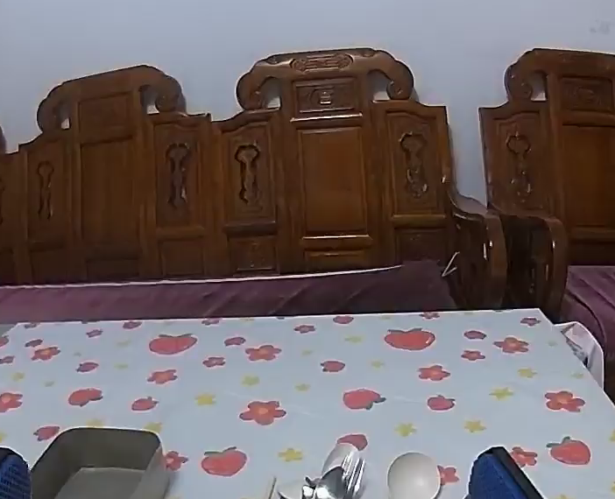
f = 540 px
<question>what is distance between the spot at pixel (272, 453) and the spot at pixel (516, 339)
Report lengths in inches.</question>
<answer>That's roughly 17.5 in.</answer>
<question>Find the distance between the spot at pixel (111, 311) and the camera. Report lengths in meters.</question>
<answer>1.351 m.</answer>
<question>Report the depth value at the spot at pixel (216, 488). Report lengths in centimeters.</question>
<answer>The camera is 50.4 cm from the spot at pixel (216, 488).</answer>
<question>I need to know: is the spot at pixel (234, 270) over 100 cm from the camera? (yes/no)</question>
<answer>Yes.</answer>
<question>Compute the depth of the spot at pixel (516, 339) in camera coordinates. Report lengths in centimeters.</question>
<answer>Looks like 79.4 cm.</answer>
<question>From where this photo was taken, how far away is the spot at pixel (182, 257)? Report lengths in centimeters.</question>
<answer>I'd estimate 161.1 cm.</answer>
